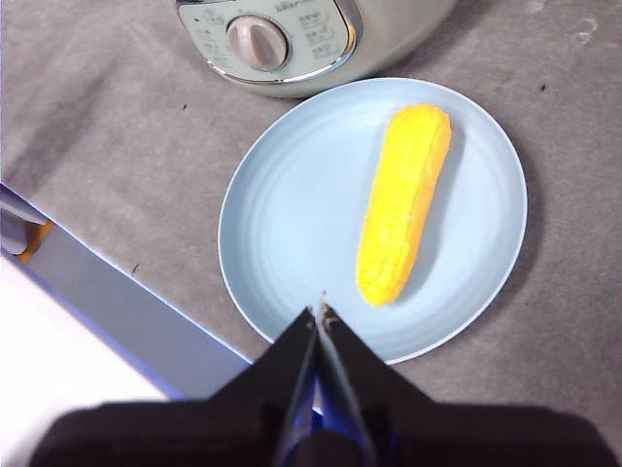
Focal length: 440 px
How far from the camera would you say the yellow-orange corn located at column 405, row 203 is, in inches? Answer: 10.0 inches.
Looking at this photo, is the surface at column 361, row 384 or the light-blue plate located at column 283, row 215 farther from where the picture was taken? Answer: The light-blue plate located at column 283, row 215.
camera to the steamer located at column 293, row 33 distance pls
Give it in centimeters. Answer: 27.5 centimeters.
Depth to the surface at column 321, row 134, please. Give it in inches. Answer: 13.2 inches.
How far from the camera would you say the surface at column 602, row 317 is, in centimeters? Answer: 23.3 centimeters.
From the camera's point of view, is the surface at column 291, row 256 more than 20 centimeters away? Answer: Yes.
